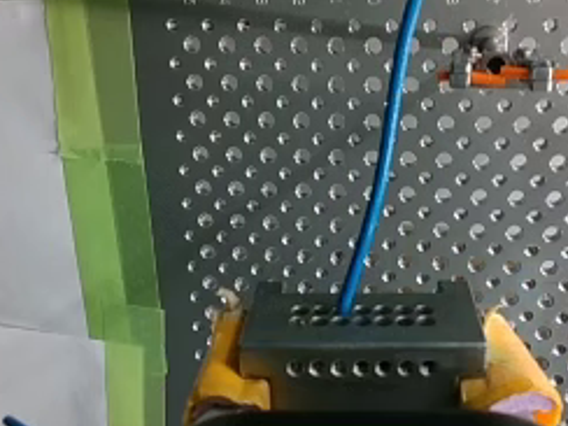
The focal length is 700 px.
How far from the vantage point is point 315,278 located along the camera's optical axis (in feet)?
1.37

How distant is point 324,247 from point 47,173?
0.17 m

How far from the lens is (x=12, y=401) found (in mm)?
502

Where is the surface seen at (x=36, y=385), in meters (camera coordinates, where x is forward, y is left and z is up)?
(0.491, 0.167, -0.117)

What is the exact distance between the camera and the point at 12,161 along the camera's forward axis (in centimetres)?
44.3

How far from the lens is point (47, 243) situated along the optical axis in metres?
0.45

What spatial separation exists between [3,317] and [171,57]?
21.2cm

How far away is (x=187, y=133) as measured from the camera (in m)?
0.41

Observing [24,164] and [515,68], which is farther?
[24,164]

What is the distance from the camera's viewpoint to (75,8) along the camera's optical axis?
405 millimetres

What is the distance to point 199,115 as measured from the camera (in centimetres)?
40.5

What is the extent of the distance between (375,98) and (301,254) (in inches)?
4.03

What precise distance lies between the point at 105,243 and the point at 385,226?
0.17 metres

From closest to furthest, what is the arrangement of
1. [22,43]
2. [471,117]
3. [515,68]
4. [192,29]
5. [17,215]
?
1. [515,68]
2. [471,117]
3. [192,29]
4. [22,43]
5. [17,215]

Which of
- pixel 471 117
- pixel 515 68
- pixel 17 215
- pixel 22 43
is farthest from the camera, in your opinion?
pixel 17 215

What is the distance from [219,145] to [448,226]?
139 mm

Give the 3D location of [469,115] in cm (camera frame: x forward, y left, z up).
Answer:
(36.9, -9.9, 5.2)

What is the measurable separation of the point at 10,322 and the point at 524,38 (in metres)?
0.36

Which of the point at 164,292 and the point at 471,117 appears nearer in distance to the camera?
the point at 471,117

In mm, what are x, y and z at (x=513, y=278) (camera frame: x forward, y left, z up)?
(388, -130, -37)

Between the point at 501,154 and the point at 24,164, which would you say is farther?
the point at 24,164

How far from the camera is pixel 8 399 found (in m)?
0.50

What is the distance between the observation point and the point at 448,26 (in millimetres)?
360
